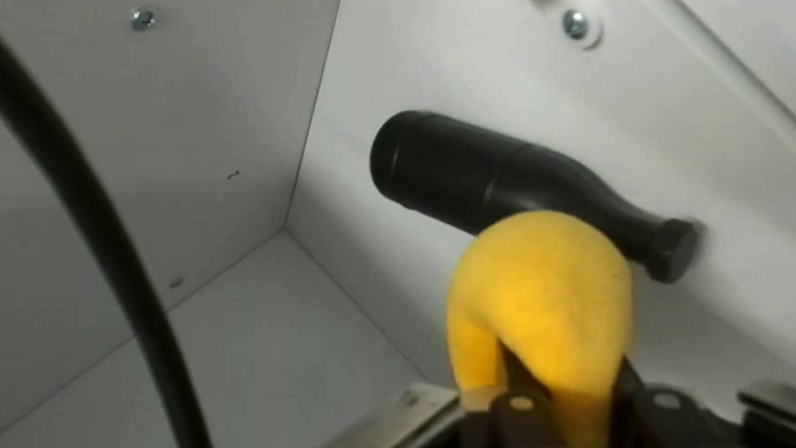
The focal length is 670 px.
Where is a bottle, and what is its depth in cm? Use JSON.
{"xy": [462, 169], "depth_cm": 22.0}
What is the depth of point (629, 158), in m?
0.196
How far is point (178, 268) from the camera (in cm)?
32.6
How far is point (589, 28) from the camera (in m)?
0.179
